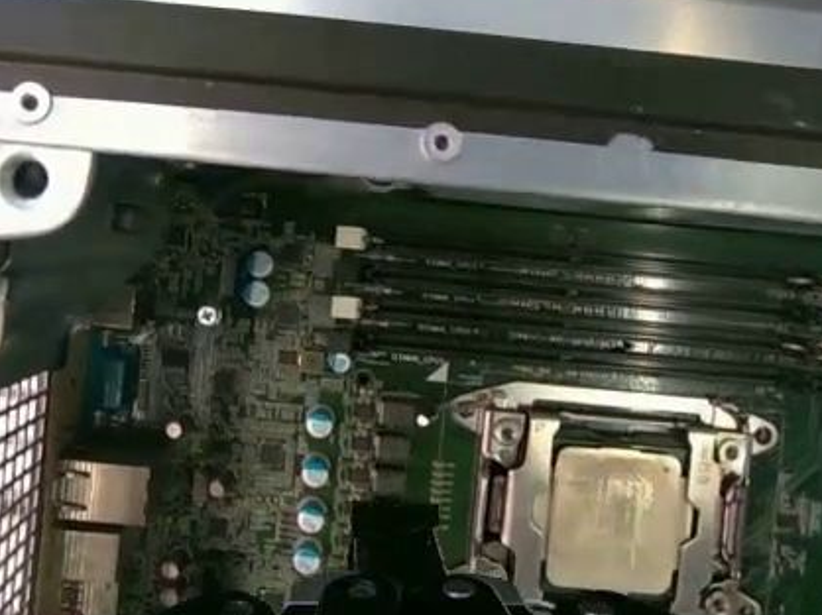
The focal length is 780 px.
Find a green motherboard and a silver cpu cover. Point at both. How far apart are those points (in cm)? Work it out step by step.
Green motherboard: at (311, 323), depth ≈ 24.1 cm
Silver cpu cover: at (612, 490), depth ≈ 23.4 cm
Difference across the image ≈ 10.4 cm
Depth difference = 24.1 − 23.4 = 0.7 cm
Straight-line distance = √(difference across the image² + depth difference²) = √(10.4² + 0.7²) = 10.4 cm
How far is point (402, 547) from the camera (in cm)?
13.4
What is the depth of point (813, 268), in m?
0.243
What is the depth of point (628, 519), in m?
0.234
